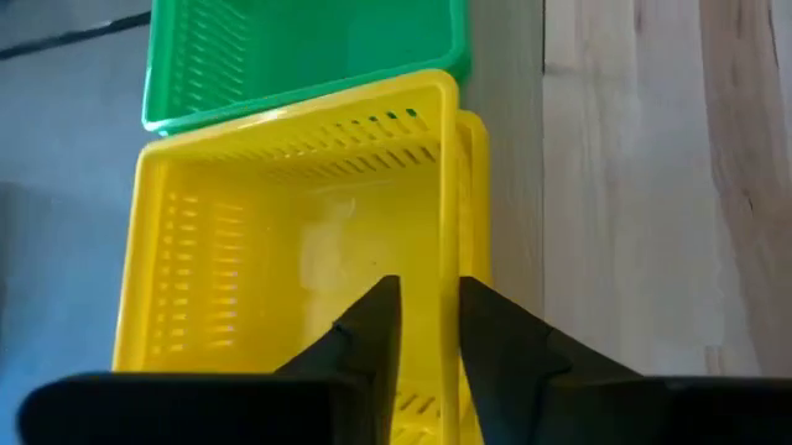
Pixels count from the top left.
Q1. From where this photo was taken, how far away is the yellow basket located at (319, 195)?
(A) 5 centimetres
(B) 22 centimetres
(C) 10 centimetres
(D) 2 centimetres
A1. (B) 22 centimetres

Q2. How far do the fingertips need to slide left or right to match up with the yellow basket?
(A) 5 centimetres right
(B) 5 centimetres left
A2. (B) 5 centimetres left

